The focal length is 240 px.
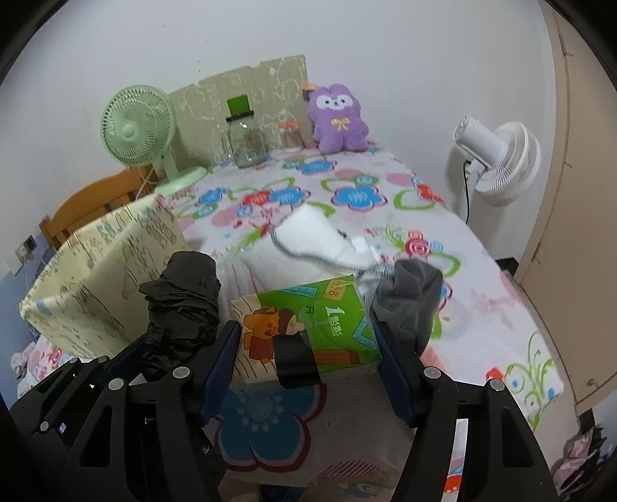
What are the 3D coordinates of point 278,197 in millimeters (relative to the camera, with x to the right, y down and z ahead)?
(-46, -110, 374)

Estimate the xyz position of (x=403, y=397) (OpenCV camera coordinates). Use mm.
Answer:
(34, 46, 69)

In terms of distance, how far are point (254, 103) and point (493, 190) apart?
71.6 centimetres

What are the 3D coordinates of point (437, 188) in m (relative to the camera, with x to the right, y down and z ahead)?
(0.471, -0.276, 0.735)

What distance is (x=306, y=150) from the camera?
58.6 centimetres

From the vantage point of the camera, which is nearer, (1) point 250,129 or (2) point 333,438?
(2) point 333,438

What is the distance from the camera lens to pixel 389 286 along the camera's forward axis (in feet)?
0.41

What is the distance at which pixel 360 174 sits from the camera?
40.0 cm

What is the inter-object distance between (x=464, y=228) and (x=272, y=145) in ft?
1.95

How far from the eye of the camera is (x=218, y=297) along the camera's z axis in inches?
6.03

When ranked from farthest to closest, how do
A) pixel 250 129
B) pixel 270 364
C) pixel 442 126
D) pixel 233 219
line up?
pixel 442 126 > pixel 250 129 > pixel 233 219 > pixel 270 364

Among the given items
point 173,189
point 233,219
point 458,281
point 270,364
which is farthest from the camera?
point 173,189

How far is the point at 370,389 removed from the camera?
137mm

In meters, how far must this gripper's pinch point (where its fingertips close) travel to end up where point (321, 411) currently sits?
0.06

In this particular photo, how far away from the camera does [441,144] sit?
0.63 meters

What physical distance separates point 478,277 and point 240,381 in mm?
220

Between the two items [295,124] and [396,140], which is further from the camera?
[396,140]

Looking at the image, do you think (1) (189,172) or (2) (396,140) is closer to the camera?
(1) (189,172)

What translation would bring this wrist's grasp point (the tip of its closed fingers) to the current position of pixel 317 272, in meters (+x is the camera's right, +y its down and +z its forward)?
(0.006, -0.031, 0.026)

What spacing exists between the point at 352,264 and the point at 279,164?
445 mm

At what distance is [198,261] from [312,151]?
50.9 centimetres

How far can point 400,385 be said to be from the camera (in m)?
0.07

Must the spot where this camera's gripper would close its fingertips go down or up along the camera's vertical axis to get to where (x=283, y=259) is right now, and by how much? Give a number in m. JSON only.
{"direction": "up", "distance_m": 0.040}

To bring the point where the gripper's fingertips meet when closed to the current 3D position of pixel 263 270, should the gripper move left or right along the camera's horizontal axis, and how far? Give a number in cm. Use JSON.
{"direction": "left", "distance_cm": 3.3}

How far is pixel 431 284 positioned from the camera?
0.11 meters

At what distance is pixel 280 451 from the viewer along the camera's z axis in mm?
112

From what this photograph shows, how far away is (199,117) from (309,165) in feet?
1.36
